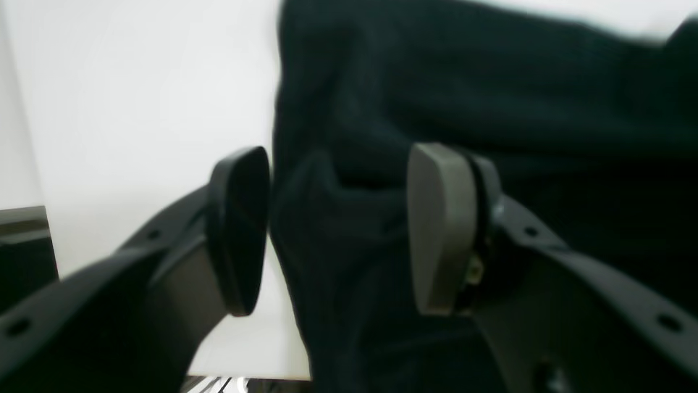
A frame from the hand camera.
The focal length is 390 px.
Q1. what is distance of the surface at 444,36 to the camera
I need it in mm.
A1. about 202 mm

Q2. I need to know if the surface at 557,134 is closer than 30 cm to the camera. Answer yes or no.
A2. yes

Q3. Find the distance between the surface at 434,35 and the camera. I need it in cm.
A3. about 20.4 cm

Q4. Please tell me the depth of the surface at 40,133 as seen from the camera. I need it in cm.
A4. about 32.9 cm

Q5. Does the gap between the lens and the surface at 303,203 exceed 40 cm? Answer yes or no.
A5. no

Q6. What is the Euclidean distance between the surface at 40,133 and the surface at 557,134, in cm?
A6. about 38.7 cm

